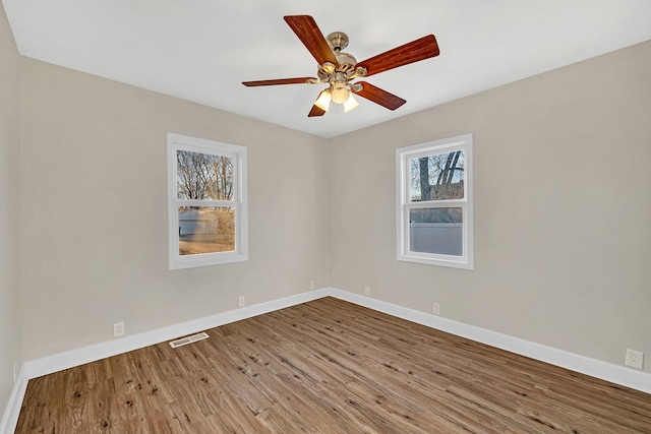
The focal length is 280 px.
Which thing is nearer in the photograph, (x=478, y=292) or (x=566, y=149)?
(x=566, y=149)

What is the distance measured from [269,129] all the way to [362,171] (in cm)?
145

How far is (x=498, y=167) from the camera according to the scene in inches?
112

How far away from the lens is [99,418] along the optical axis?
1.87m

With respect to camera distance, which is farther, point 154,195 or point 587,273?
point 154,195

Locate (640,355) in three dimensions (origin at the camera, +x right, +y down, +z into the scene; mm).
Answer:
(2391, 1051, 2148)

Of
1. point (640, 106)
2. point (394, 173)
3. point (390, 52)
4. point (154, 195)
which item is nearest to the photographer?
point (390, 52)

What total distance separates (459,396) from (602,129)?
2399mm

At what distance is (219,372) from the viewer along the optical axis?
241 centimetres

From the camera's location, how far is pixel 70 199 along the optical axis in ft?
8.13

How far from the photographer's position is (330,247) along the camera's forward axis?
4684 mm

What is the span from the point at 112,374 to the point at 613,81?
15.5ft

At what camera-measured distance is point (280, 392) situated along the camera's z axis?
2146mm

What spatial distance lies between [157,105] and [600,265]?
435 cm

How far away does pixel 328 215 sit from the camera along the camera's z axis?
15.4 feet

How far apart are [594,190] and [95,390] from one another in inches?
168

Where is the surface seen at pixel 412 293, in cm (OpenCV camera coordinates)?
(110, 96, 356)

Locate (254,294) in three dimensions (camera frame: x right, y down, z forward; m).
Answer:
(-0.94, 1.03, 3.76)

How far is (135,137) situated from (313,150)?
2400 mm

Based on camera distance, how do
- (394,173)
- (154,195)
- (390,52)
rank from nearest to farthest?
(390,52), (154,195), (394,173)

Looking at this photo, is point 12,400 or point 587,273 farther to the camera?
point 587,273

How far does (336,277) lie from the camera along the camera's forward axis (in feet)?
15.0

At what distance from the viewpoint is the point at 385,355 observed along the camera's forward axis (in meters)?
2.71
